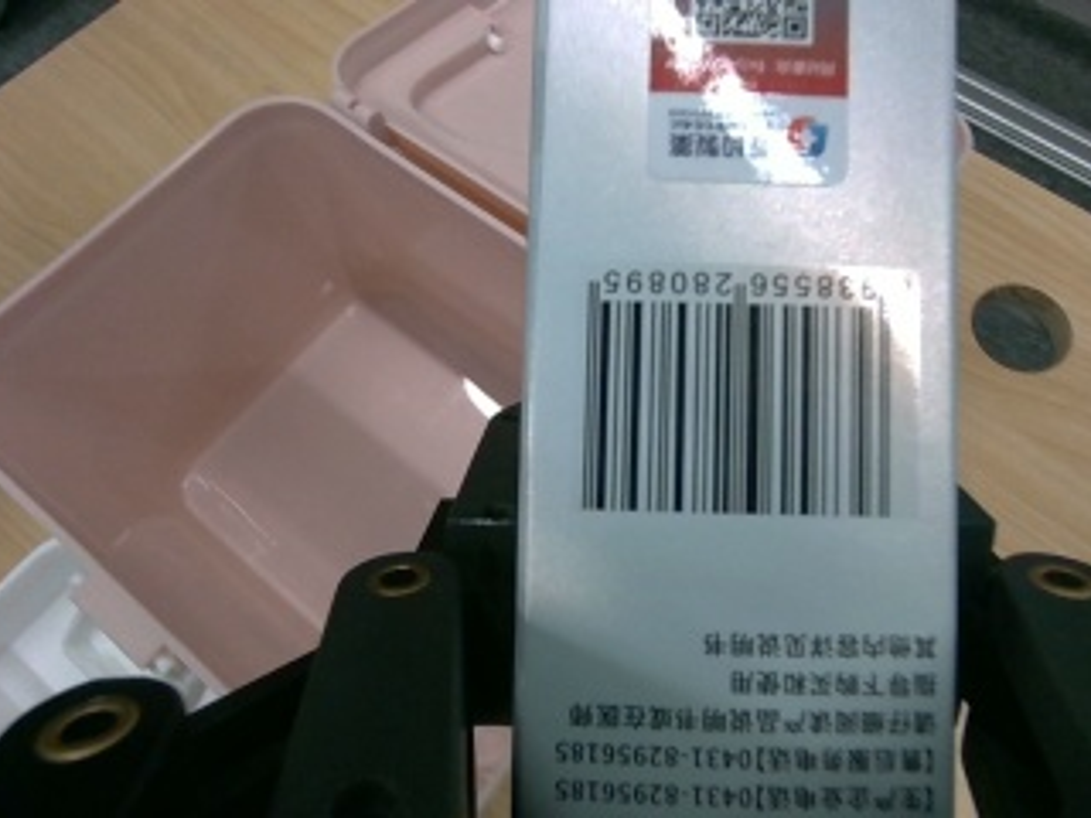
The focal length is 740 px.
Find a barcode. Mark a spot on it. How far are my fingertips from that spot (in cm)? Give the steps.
Where the fingertips would meet: at (678, 451), depth ~ 11.2 cm
Barcode: at (738, 376), depth ~ 6.9 cm
Forward = object depth - fingertip depth = 6.9 - 11.2 = -4.3 cm
Right of the fingertips ~ 0.2 cm
Down from the fingertips ~ -0.9 cm
Total distance = sqrt(forward**2 + right**2 + down**2) = sqrt((-4.3)**2 + 0.2**2 + (-0.9)**2) = 4.4 cm
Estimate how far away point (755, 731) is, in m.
0.067
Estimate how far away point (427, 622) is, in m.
0.065
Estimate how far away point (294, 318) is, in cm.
34.7
